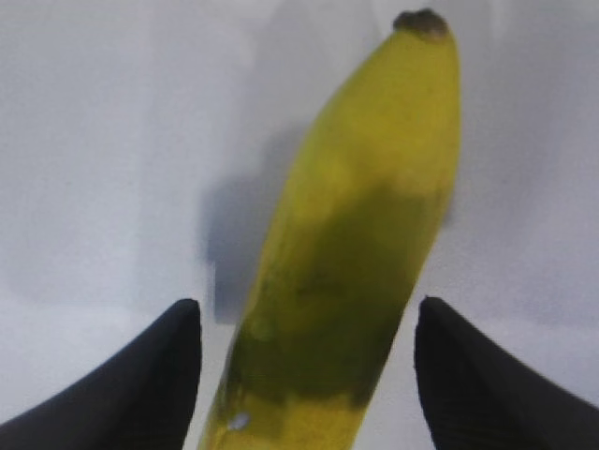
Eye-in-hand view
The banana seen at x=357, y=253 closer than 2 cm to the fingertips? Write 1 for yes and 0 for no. 0
